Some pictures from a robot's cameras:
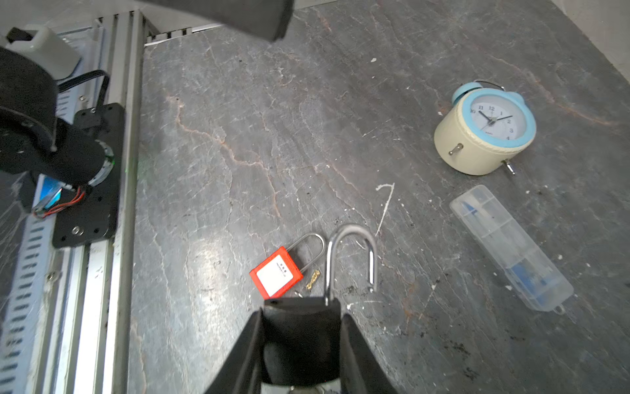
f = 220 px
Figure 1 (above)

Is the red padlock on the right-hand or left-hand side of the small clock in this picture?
Left.

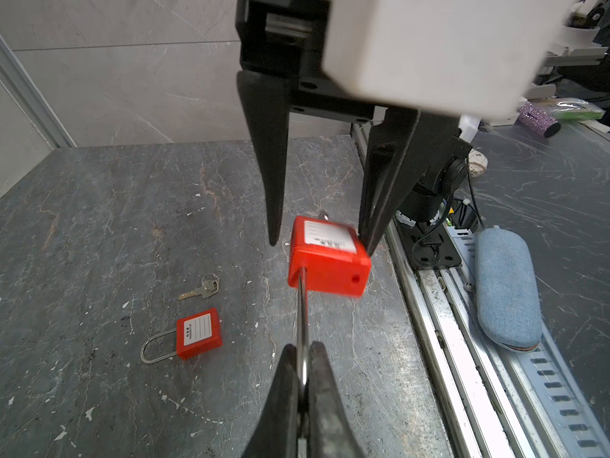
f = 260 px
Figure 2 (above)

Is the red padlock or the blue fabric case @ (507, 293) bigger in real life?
The blue fabric case.

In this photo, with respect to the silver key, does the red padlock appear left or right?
Right.

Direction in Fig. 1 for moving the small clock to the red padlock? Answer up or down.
Down.

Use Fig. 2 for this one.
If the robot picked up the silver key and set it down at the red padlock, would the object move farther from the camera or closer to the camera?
Closer.

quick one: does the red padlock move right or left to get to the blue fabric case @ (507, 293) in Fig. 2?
Right.

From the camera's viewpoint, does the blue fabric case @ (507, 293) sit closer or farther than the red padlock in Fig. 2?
Farther.

